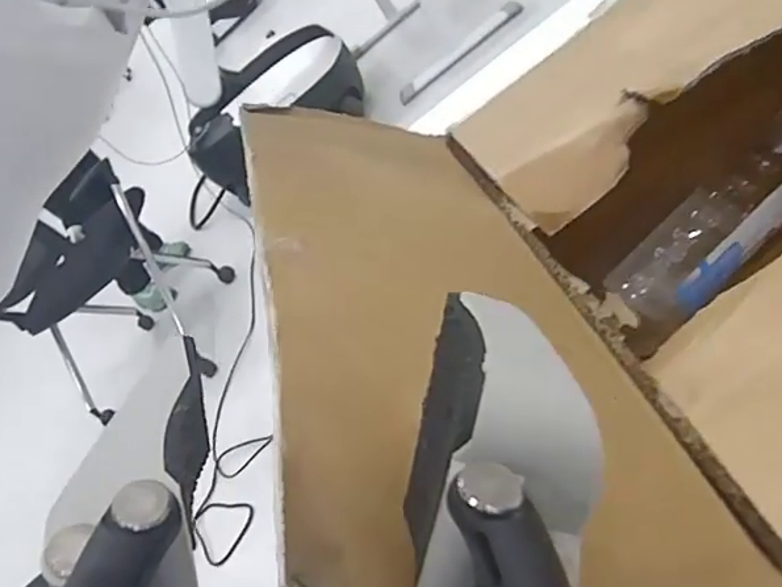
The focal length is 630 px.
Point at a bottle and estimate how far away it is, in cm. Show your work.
Location: (685, 262)
Opposite edges: (713, 188), (764, 241)
Apparent size = √((764 − 713)² + (241 − 188)²) = 74 px
Physical size ≈ 3.9 cm
Distance = focal length × physical size ÷ apparent size = 630 × 3.9 ÷ 74 = 33.2 cm
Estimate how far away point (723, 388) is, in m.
0.17
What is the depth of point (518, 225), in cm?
26.4
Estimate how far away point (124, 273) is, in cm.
226.8
